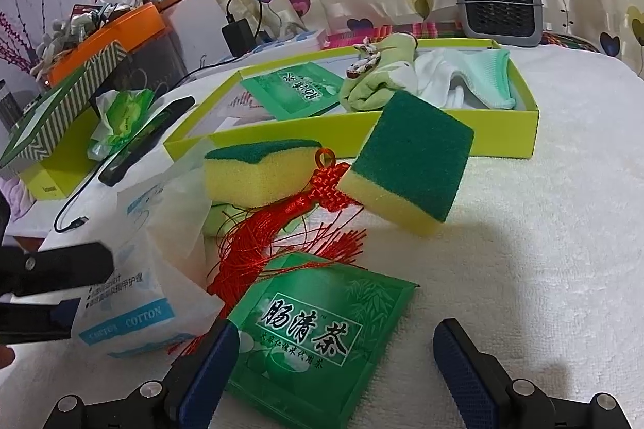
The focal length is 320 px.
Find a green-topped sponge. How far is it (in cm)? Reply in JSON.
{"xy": [405, 174], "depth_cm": 12.9}
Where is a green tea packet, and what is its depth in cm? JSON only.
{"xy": [316, 329], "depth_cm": 12.3}
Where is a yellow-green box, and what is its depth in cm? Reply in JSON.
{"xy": [503, 132], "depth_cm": 15.6}
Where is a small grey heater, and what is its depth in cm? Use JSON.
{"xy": [500, 11], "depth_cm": 28.6}
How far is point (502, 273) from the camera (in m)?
0.127
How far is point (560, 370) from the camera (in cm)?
9.2
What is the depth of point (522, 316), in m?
0.111
